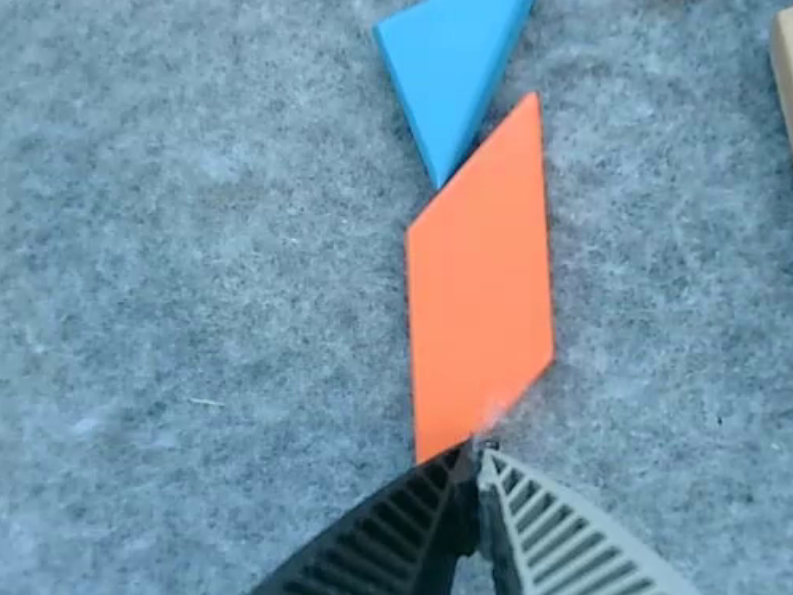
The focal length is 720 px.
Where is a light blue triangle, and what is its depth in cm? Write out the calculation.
Position in the image: (460, 61)
Opposite edges: (373, 31), (498, 84)
Size in the image = sqrt((498 - 373)^2 + (84 - 31)^2) = 136 px
Actual size ≈ 2.5 cm
Distance from the camera = focal length * actual size / size in the image = 720 * 2.5 / 136 = 13.2 cm
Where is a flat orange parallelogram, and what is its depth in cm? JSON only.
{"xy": [482, 282], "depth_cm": 12.4}
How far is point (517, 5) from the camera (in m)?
0.129
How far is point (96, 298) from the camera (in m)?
0.141
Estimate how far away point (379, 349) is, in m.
0.134
